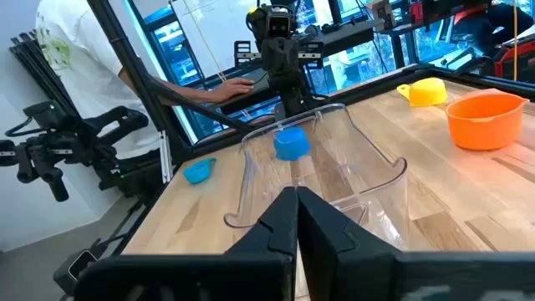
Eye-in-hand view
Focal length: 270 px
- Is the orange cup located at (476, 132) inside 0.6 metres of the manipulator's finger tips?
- yes
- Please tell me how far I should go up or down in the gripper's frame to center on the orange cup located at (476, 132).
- down: 0.047 metres
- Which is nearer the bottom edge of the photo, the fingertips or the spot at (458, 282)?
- the spot at (458, 282)
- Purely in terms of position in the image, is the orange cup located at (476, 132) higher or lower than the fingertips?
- higher
